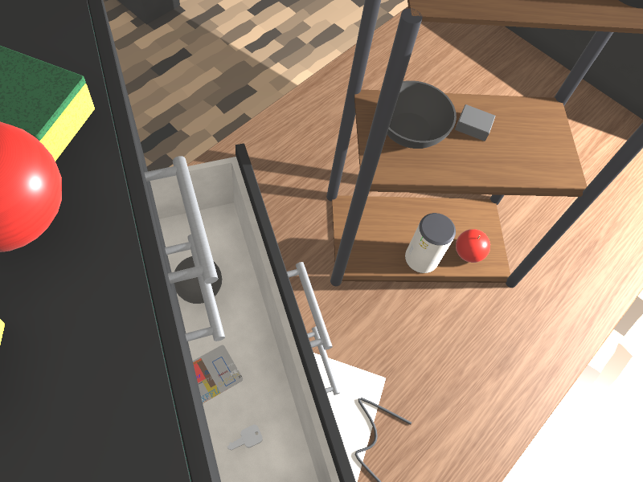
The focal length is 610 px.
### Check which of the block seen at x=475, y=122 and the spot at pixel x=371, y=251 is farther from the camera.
spot at pixel x=371, y=251

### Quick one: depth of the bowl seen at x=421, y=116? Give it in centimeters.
93.6

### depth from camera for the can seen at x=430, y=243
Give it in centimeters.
105.9

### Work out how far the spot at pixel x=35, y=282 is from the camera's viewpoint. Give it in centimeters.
37.5

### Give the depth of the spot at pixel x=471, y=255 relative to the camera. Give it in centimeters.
114.2

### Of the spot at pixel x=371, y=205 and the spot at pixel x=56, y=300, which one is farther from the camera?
spot at pixel x=371, y=205

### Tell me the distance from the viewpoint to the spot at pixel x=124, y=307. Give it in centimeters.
37.3

